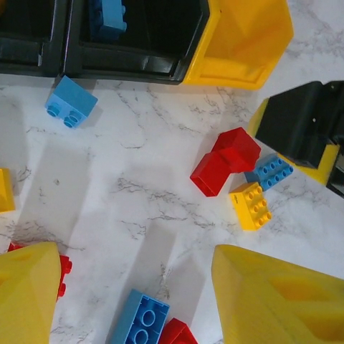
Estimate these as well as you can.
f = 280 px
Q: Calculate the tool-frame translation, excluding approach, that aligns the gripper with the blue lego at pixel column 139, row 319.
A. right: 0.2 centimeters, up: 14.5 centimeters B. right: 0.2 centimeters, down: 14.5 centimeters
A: B.
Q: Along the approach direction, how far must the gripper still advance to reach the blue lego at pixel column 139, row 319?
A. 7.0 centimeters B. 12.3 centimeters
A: A.
